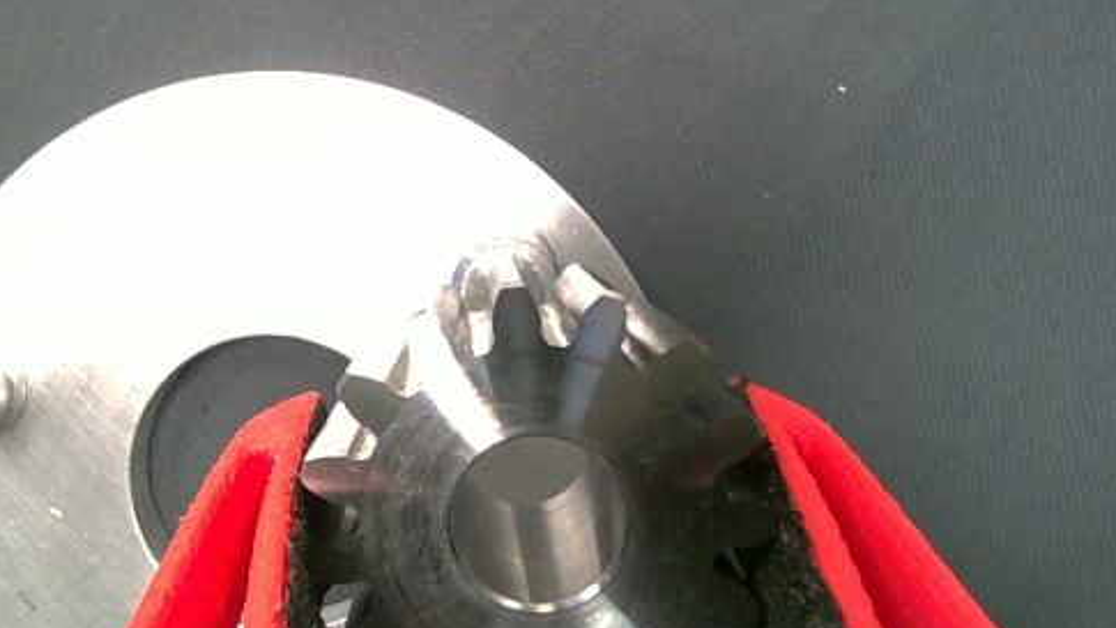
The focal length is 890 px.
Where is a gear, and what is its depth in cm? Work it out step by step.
Pixel: (475, 452)
Opposite edges: (344, 378), (689, 618)
Size in pixels = √((689 − 344)² + (618 − 378)²) = 420 px
Physical size ≈ 3.6 cm
Distance = focal length × physical size / size in pixels = 890 × 3.6 / 420 = 7.6 cm
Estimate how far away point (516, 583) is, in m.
0.075
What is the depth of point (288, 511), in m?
0.075
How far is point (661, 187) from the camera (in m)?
0.145
